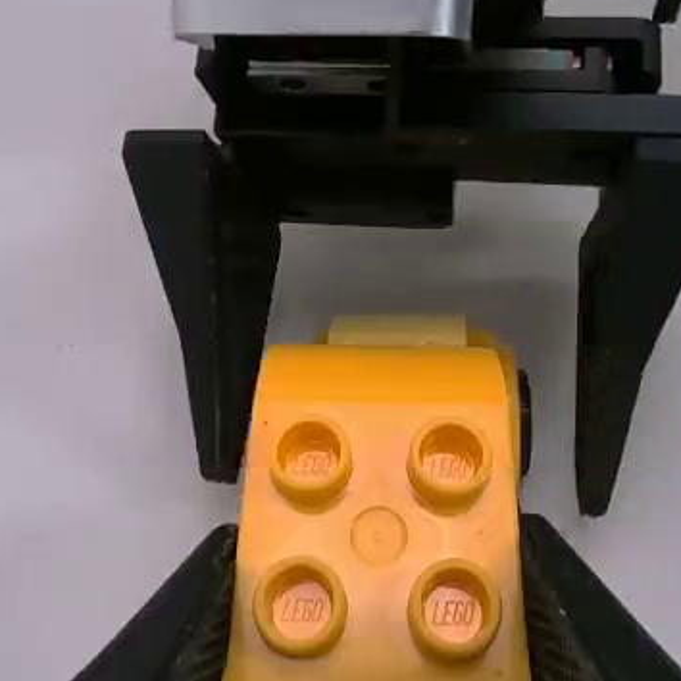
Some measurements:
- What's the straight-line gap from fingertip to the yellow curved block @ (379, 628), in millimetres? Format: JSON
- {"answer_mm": 15}
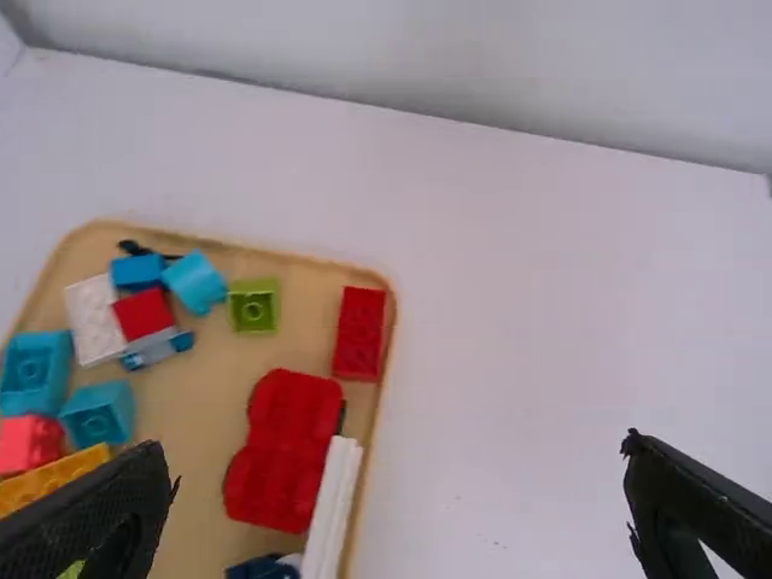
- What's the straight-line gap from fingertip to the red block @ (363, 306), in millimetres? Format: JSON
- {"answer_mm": 244}
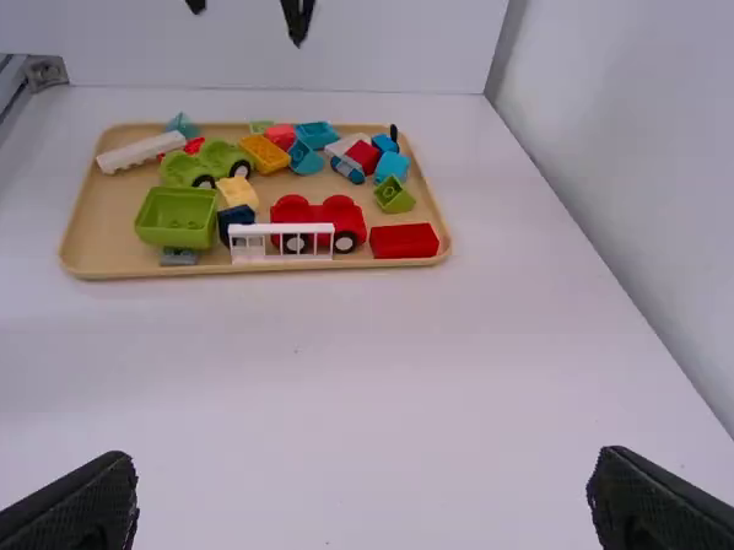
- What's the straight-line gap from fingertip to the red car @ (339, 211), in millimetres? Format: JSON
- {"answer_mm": 416}
